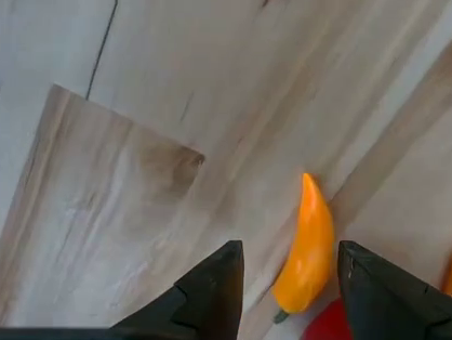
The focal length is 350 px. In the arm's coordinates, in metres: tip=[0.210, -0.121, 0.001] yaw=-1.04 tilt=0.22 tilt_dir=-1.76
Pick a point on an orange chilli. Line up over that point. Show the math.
Orange chilli: pixel (306, 249)
Where the gripper would land: (285, 233)
Gap right in the picture ≈ 0.006 m
Gap up in the picture ≈ -0.004 m
Picture right, in the arm's axes = (cos(yaw), sin(yaw)) = (cos(-1.04), sin(-1.04)) = (0.506, -0.862)
Picture up, in the arm's axes = (-sin(yaw), cos(yaw)) = (0.862, 0.506)
Move = gap right · picture right + gap up · picture up = 0.006 · (0.506, -0.862) + (-0.004) · (0.862, 0.506) = (0.000, -0.007) m
New position = tip + move = (0.210, -0.121) + (0.000, -0.007) = (0.210, -0.128) m
Distance to move = √(0.000² + (-0.007)²) = 0.007 m
Lined up to begin with (within 0.02 m)? 0.007 < 0.02, so yes
